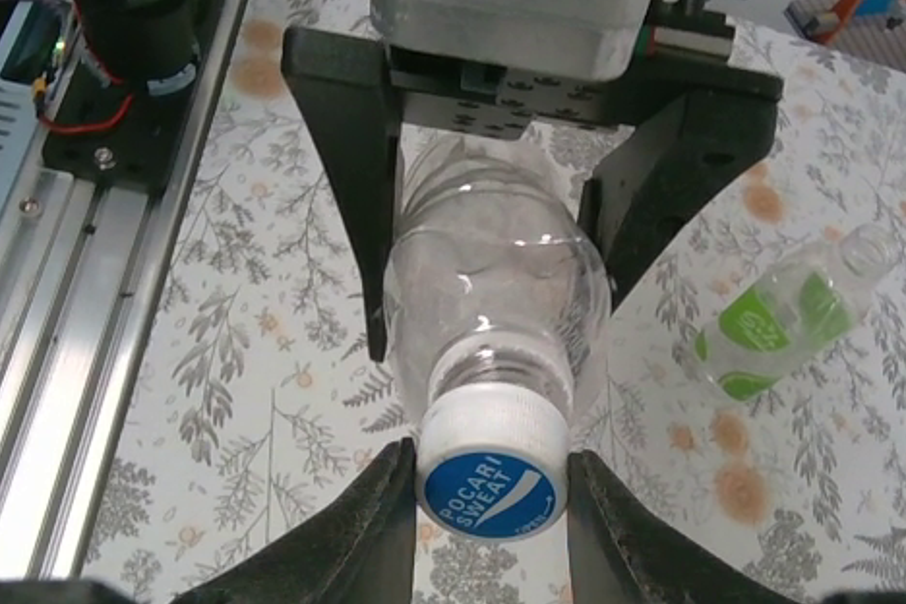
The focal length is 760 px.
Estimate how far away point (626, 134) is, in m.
0.614
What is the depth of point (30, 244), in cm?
43.1
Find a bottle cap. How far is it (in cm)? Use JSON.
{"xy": [492, 444], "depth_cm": 13.6}
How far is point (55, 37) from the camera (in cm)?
49.6
